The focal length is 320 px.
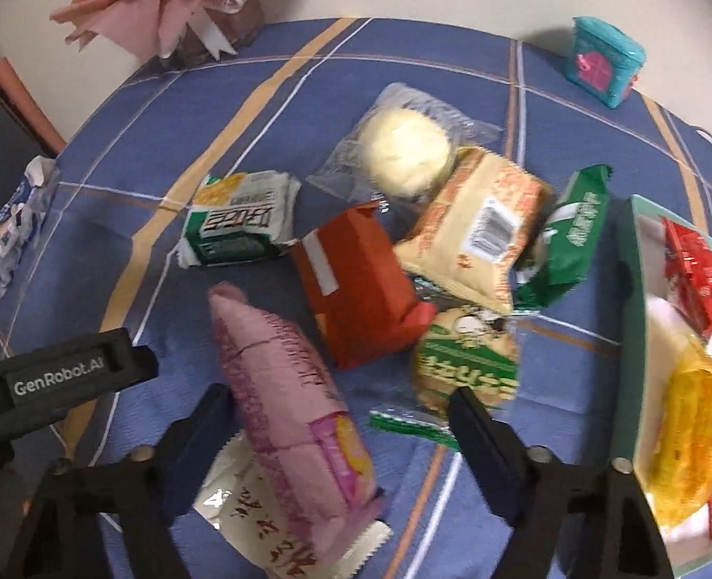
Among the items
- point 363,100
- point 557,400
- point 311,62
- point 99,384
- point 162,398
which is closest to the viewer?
point 99,384

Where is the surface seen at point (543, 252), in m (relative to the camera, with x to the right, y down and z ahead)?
(0.088, -0.018, 0.131)

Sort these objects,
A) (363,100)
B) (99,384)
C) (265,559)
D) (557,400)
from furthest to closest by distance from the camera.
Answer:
(363,100) → (557,400) → (265,559) → (99,384)

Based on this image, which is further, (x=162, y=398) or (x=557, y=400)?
(x=162, y=398)

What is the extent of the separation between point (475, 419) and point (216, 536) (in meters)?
0.146

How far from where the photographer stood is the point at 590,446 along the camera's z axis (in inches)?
4.72

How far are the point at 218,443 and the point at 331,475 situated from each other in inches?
1.52

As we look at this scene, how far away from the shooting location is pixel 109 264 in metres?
0.200

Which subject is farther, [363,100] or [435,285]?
[363,100]

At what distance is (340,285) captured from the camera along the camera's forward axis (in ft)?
0.462

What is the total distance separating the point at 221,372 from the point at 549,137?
287 mm

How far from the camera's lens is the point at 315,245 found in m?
0.150

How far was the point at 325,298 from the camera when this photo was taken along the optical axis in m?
0.144

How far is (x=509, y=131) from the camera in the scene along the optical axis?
0.206 m

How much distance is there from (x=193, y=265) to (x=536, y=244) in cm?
19.0

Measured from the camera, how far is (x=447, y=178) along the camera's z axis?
0.171 metres

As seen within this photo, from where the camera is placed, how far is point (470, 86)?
0.767 ft

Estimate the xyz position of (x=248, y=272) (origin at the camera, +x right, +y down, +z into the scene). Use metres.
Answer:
(-0.063, -0.010, 0.181)

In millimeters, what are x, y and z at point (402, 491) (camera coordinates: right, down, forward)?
(23, 92, 126)

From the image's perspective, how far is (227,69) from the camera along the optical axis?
0.308m

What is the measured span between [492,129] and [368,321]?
185mm

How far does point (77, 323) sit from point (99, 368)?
6.65 inches

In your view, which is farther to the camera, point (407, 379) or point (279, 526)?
point (407, 379)
